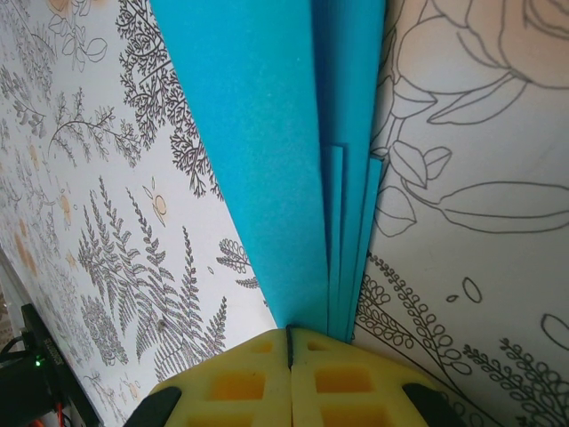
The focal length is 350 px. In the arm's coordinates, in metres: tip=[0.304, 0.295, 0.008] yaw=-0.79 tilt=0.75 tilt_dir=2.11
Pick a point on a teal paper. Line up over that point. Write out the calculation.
Teal paper: at (242, 52)
Where the gripper would land: (295, 342)
Error right in the picture ≈ 0.001 m
Error up in the picture ≈ 0.071 m
Picture right, in the arm's axes = (cos(yaw), sin(yaw)) = (cos(-0.79), sin(-0.79)) = (0.704, -0.710)
Picture up, in the arm's axes = (-sin(yaw), cos(yaw)) = (0.710, 0.704)
Move = error right × picture right + error up × picture up = 0.001 × (0.704, -0.710) + 0.071 × (0.710, 0.704) = (0.051, 0.049) m
New position = tip + move = (0.304, 0.295) + (0.051, 0.049) = (0.355, 0.344) m
Distance to move = √(0.051² + 0.049²) = 0.071 m
Lined up before moving (within 0.02 m)? 0.071 ≥ 0.02, so no
